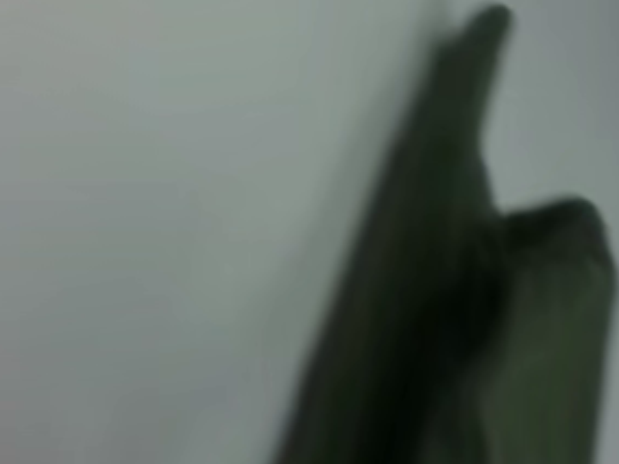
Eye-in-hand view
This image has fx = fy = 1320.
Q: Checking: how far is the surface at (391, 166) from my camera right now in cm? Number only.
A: 27.5
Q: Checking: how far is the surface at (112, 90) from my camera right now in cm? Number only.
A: 16.2
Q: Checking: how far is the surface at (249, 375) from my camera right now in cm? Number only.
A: 20.2
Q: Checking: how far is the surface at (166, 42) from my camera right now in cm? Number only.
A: 17.7
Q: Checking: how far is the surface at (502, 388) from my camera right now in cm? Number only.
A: 24.9
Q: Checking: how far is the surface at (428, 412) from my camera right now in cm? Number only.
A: 24.2
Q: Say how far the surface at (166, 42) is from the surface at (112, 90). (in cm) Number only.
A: 1.8
